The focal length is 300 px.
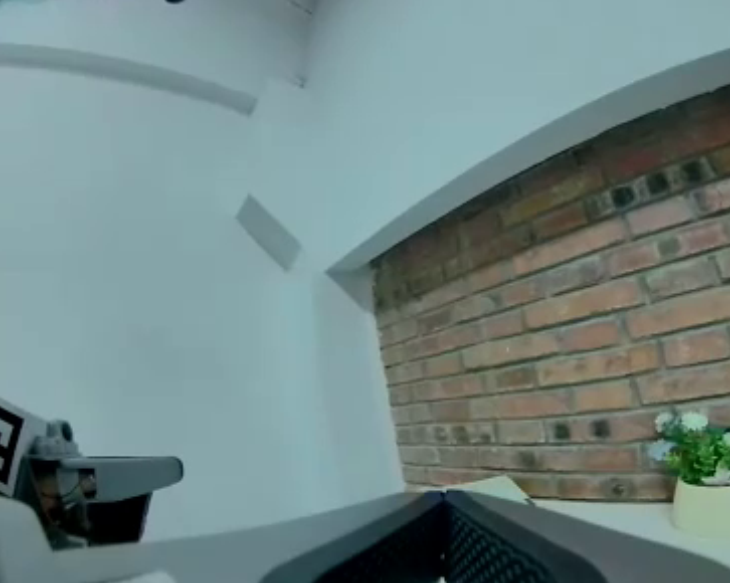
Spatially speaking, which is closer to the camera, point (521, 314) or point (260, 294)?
point (521, 314)

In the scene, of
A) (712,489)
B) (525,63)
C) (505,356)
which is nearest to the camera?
(712,489)

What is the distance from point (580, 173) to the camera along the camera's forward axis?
0.483 m

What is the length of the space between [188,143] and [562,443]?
1350mm

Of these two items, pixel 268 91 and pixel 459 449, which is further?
pixel 268 91

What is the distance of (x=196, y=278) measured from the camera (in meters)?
0.847

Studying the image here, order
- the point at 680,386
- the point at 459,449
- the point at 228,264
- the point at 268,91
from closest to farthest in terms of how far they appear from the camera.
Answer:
the point at 680,386, the point at 459,449, the point at 228,264, the point at 268,91

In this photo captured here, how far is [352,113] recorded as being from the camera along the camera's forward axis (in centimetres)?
87.2

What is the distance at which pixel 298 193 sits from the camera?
971 mm

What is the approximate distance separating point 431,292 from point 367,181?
32.3cm

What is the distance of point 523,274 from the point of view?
56.4 centimetres

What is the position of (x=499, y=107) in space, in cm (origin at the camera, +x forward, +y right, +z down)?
(47.6, 21.8, -33.7)

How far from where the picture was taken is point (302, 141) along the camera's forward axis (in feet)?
3.558

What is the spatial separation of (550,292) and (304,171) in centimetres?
86.5

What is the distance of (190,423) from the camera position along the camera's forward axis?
0.699m

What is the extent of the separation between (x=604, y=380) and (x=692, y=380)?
0.498 feet

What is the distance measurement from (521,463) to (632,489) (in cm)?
22.9

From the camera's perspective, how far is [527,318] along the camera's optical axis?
546mm

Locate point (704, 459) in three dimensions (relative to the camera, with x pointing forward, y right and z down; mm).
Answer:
(196, 429, 207)

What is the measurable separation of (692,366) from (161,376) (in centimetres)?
110.3

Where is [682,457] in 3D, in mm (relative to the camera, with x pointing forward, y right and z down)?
(229, 425, 218)

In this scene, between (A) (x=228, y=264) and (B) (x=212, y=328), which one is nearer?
(B) (x=212, y=328)

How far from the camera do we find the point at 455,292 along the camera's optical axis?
0.707 meters
